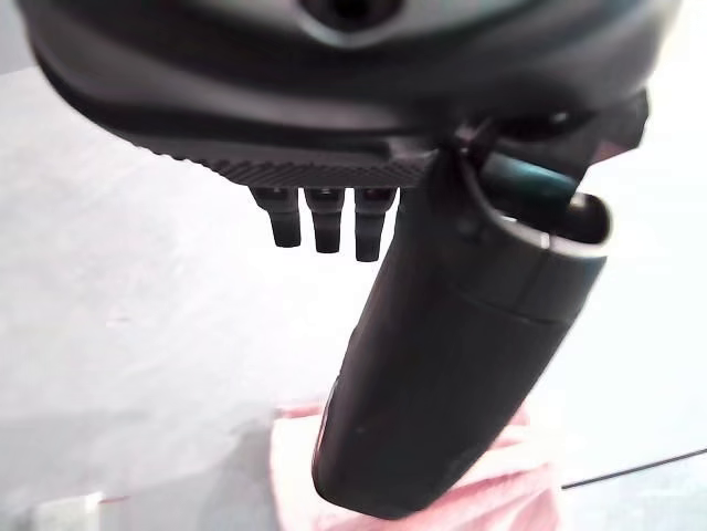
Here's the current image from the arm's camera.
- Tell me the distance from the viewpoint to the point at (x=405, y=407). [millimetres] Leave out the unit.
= 65
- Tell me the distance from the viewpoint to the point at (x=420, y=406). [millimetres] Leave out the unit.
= 64
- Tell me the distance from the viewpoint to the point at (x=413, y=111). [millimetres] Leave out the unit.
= 46
